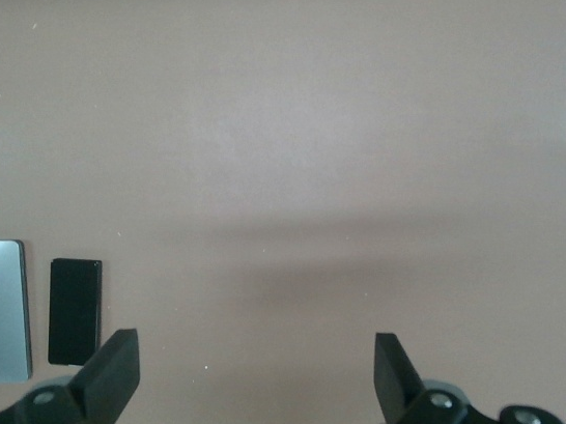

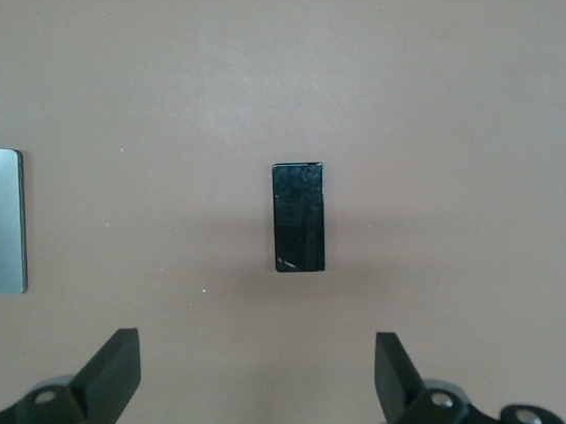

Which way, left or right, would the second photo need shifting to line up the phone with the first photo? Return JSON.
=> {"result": "left"}
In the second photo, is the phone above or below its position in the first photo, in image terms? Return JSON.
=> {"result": "above"}
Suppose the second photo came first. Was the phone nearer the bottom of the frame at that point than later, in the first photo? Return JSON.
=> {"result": "no"}
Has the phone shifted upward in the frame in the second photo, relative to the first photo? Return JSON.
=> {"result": "yes"}
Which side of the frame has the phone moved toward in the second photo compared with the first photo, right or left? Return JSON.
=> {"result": "right"}
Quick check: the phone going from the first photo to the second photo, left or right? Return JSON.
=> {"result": "right"}
